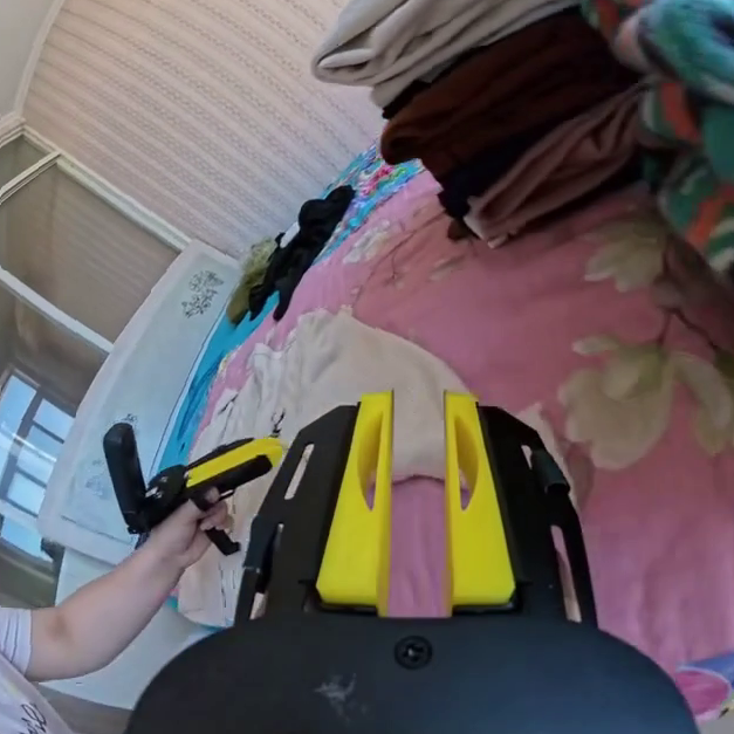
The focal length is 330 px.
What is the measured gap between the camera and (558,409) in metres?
0.20

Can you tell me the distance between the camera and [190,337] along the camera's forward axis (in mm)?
1724

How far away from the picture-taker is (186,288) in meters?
1.84

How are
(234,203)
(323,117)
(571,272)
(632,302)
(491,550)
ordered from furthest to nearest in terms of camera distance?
(234,203)
(323,117)
(571,272)
(632,302)
(491,550)

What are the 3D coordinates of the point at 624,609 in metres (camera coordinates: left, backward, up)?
(-0.129, -0.105, -0.124)

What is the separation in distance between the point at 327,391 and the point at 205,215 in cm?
205.8

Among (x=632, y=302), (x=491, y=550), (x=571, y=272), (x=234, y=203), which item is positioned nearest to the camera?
(x=491, y=550)

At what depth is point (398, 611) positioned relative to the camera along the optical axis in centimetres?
20.0

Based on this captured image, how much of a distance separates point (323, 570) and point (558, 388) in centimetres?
20.3

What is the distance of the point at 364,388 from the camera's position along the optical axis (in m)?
0.38

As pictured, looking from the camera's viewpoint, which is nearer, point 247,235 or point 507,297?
point 507,297

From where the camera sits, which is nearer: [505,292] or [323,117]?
[505,292]

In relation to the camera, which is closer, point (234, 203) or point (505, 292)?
point (505, 292)

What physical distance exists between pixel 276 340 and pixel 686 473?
776mm

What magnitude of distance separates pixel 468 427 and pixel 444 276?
1.063 feet

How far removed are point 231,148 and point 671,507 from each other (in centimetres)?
219.7

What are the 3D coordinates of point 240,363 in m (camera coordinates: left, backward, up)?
(0.376, -0.949, 0.014)

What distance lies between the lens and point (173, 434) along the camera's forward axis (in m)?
1.42

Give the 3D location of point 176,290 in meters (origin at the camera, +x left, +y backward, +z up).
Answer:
(1.144, -1.793, 0.462)

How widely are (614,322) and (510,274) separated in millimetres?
126

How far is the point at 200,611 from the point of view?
45.7cm

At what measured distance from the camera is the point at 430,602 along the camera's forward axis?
0.19 meters

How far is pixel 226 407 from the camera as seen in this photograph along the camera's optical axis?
0.79m
